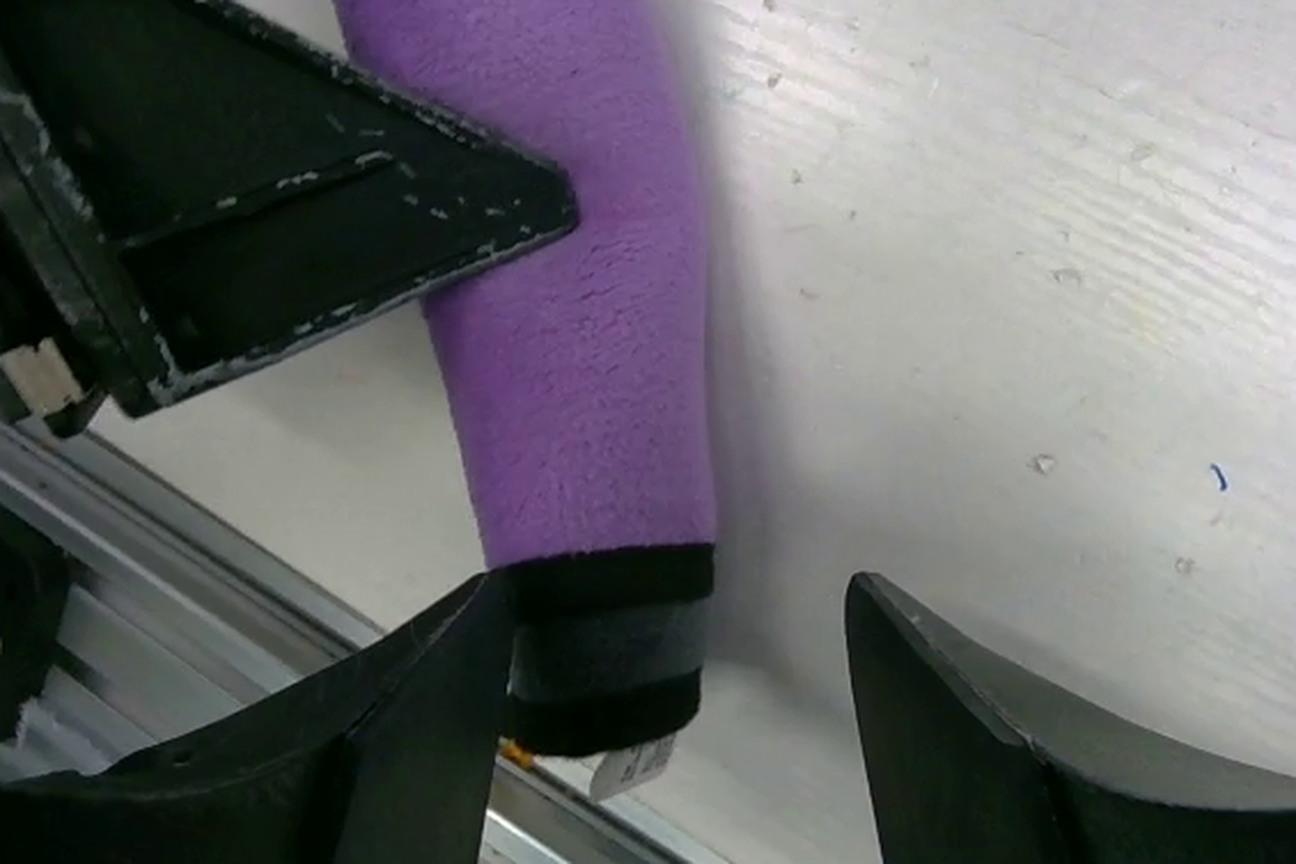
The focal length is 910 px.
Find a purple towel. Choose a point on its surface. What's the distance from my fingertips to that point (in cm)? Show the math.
Where the fingertips would meet: pixel (677, 595), depth ≈ 14.9 cm
Purple towel: pixel (517, 24), depth ≈ 15.7 cm
Forward = object depth - fingertip depth = 15.7 - 14.9 = 0.8 cm
Right of the fingertips ≈ -2.8 cm
Down from the fingertips ≈ -9.9 cm
Straight-line distance = √(forward² + right² + down²) = √(0.8² + (-2.8)² + (-9.9)²) = 10.3 cm
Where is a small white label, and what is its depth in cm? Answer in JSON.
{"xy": [629, 768], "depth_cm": 17.8}
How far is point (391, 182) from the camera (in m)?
0.15
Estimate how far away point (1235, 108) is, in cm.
15.7
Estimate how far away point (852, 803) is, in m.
0.20
